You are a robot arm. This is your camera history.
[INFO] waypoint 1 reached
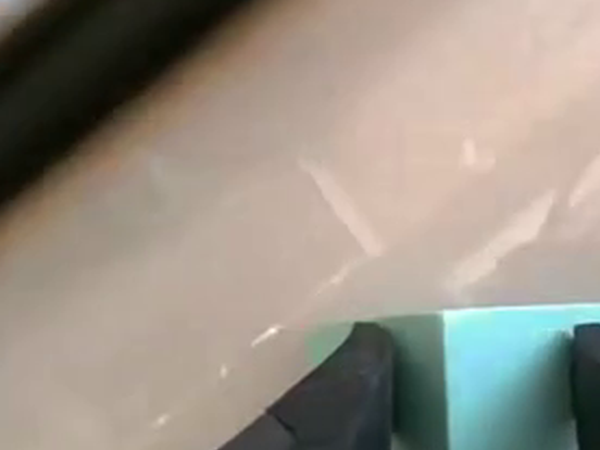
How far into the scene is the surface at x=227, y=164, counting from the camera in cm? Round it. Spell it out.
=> Twelve centimetres
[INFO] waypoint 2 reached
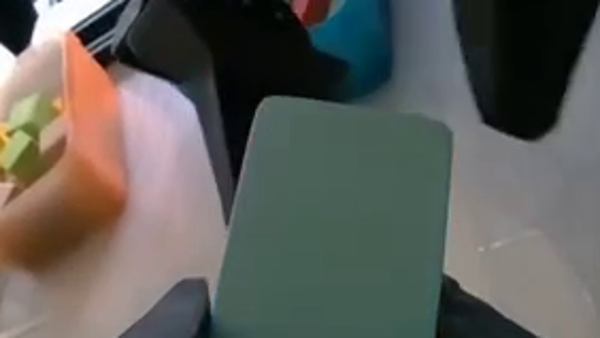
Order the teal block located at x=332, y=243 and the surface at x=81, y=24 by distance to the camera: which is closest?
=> The teal block located at x=332, y=243
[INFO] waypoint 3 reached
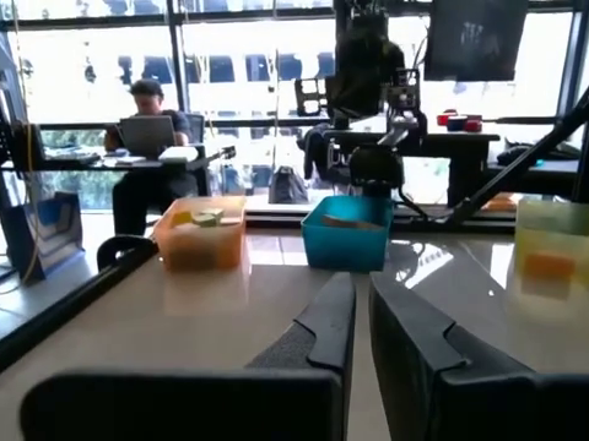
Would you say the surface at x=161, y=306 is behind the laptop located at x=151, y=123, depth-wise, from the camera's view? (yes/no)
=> No
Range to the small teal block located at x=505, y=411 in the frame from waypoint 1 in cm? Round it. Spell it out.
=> Ten centimetres
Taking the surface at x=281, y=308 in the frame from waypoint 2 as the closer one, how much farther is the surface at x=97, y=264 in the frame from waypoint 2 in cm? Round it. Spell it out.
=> Thirty-nine centimetres
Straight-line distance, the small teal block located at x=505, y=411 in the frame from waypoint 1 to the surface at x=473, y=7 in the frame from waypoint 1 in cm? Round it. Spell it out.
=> Six centimetres
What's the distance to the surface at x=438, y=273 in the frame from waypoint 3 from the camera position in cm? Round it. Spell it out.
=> Fifty-five centimetres
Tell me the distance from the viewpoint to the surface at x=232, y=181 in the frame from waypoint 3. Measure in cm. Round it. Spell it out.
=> Three hundred forty-three centimetres
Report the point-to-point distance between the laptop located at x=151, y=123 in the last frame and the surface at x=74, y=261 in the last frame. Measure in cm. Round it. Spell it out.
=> One hundred twenty-eight centimetres
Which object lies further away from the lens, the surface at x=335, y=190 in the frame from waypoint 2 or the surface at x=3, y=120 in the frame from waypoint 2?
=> The surface at x=3, y=120 in the frame from waypoint 2
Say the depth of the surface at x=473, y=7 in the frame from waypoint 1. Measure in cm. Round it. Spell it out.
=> Ten centimetres
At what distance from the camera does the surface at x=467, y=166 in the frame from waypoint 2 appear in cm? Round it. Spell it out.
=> Thirty-five centimetres
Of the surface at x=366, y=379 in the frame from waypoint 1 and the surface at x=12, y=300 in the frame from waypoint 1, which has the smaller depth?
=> The surface at x=366, y=379 in the frame from waypoint 1
